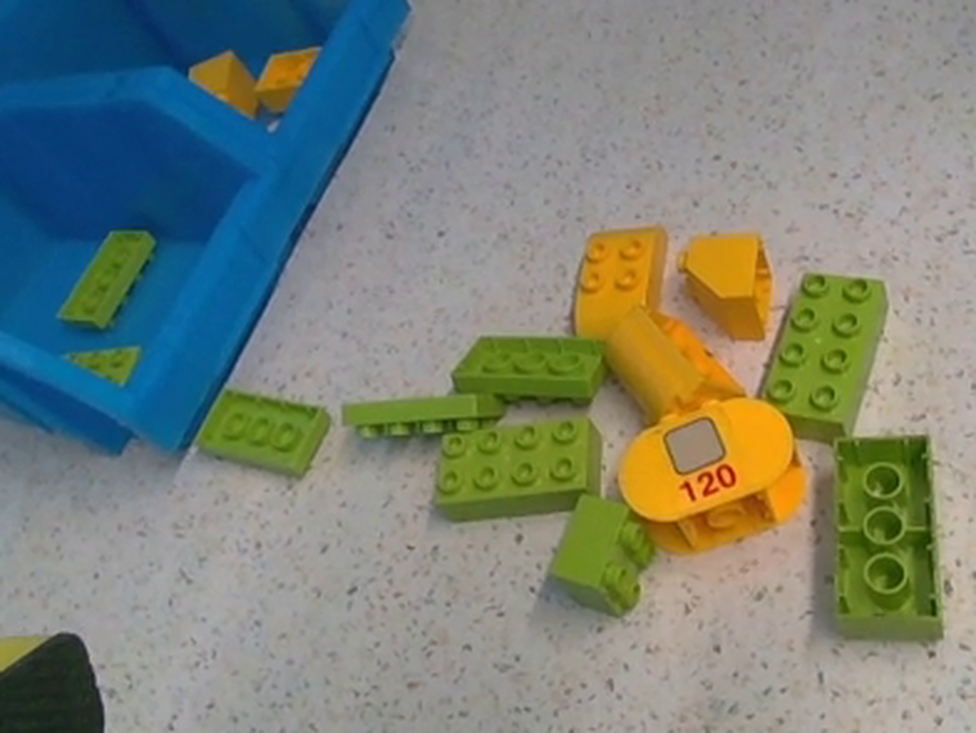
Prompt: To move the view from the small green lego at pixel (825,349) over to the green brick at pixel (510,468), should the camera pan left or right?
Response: left

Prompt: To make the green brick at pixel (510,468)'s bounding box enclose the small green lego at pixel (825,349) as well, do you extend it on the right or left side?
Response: right

